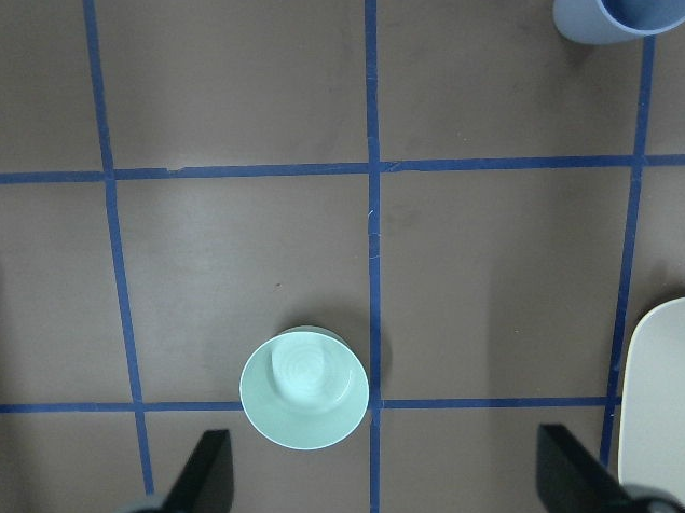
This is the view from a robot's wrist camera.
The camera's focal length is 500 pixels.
Prompt: Looking at this photo, what's the depth of the surface at (502, 190)?
Response: 451 millimeters

Prompt: Looking at this photo, what's the depth of the surface at (257, 168)?
Response: 452 millimeters

Prompt: Looking at this photo, what's the depth of the surface at (576, 315)?
Response: 476 millimeters

Prompt: Looking at this photo, what's the depth of the surface at (669, 72)?
Response: 427 millimeters

Prompt: Looking at this photo, what's the depth of the surface at (38, 336)?
Response: 492 millimeters

Prompt: Looking at this photo, what's the depth of the surface at (437, 382)?
Response: 496 millimeters

Prompt: Tell me the distance from the viewpoint to the surface at (402, 151).
Response: 446 millimeters

